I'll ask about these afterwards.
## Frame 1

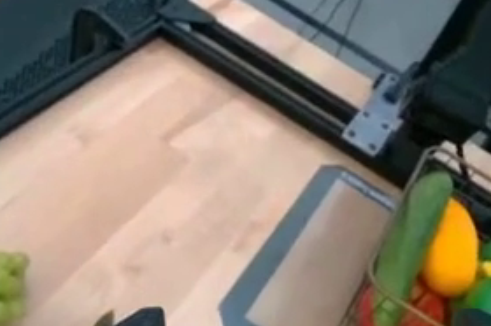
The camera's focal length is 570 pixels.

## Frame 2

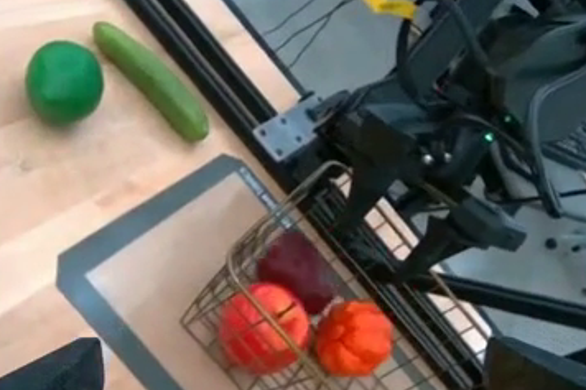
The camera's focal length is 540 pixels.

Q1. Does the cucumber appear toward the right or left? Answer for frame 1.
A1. Right.

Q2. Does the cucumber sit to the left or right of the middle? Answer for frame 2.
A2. Left.

